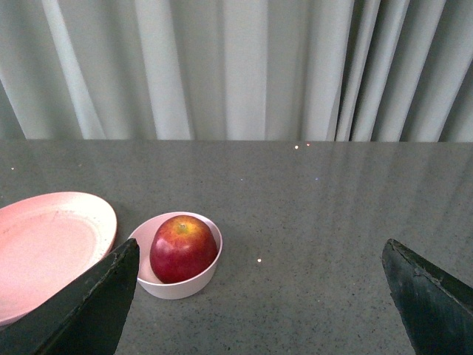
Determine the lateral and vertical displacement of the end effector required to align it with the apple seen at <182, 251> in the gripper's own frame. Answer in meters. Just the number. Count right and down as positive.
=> [-0.07, 0.17]
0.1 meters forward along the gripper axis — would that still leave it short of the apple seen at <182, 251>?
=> Yes
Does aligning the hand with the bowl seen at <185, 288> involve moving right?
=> No
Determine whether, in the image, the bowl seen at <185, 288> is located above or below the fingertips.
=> Below
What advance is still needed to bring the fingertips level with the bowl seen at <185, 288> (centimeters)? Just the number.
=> 15
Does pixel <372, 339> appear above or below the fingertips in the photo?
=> Below
